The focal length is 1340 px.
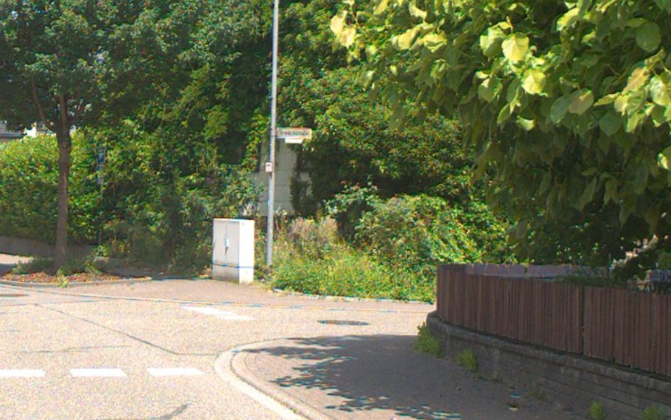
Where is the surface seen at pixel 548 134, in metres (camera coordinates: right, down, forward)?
(1.47, -0.50, 9.64)

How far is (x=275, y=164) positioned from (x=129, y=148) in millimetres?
7353

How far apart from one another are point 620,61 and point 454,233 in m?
16.9

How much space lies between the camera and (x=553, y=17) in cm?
934

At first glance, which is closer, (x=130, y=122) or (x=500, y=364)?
(x=500, y=364)

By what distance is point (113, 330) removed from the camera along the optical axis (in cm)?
1621

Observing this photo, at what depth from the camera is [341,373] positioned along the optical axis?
12.3 meters

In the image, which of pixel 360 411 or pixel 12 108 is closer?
pixel 360 411

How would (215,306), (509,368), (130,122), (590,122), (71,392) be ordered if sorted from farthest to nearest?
1. (130,122)
2. (215,306)
3. (509,368)
4. (71,392)
5. (590,122)

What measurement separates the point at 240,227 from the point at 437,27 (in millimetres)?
16747

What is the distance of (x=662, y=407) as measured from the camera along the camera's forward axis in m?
8.82

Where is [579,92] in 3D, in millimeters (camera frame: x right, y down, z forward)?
(1449, -672, 8301)

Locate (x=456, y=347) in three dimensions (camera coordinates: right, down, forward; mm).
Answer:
(1171, 1289, 13430)

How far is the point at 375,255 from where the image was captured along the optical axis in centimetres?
2441

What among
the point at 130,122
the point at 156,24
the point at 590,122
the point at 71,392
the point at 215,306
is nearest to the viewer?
the point at 590,122

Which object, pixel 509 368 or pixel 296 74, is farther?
pixel 296 74

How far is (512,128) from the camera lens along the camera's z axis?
10730mm

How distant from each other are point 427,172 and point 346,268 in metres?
2.48

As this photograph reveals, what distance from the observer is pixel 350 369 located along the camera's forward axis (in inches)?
495

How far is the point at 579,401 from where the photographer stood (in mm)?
10319

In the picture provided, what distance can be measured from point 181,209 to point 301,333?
1273 cm

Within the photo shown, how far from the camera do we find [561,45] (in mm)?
8836

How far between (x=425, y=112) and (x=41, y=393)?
3838 mm
